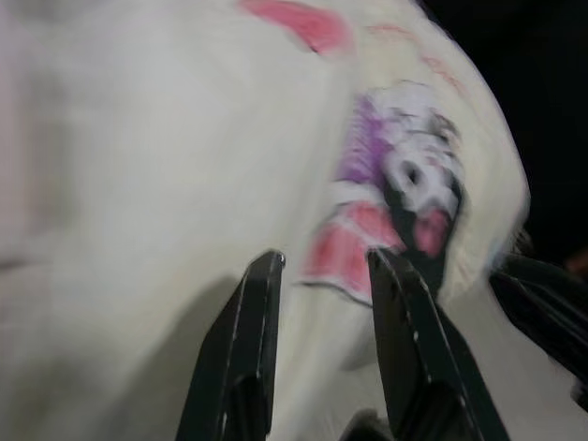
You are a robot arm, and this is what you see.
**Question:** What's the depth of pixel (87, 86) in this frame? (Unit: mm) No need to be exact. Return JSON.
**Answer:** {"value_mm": 126}

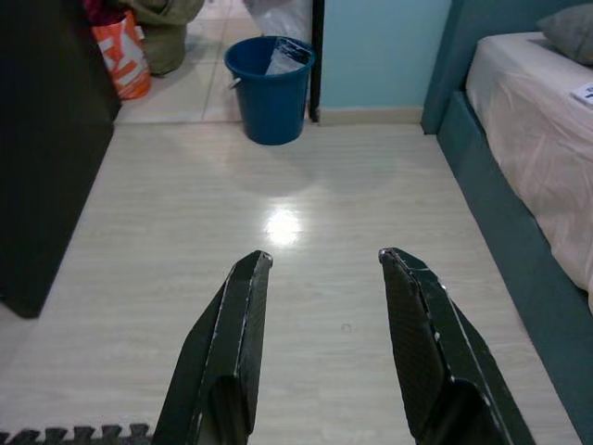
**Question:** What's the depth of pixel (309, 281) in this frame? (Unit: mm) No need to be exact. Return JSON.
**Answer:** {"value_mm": 971}

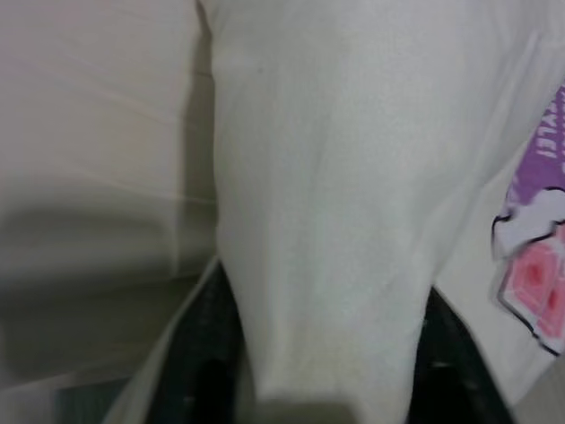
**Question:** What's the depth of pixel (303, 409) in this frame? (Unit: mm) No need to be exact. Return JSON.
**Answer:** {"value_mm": 62}

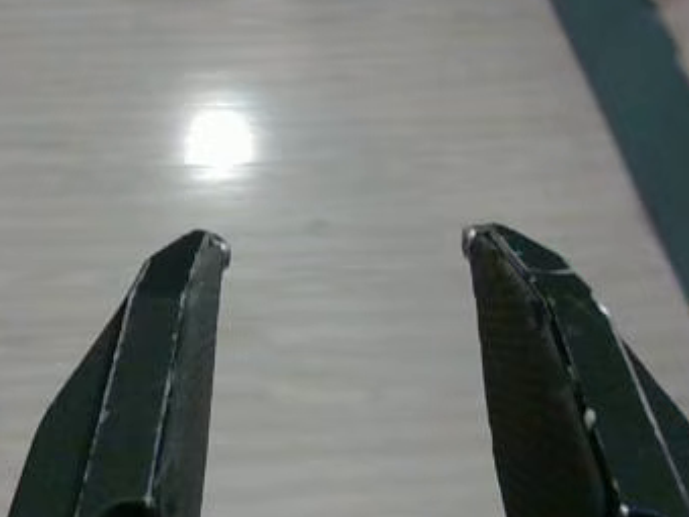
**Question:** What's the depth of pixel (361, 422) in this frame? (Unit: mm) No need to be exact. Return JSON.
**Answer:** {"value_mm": 900}

